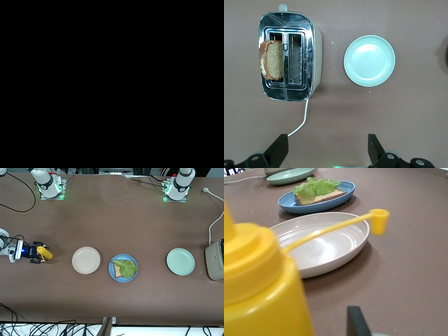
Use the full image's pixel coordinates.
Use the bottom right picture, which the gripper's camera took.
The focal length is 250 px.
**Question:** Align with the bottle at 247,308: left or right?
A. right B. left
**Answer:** B.

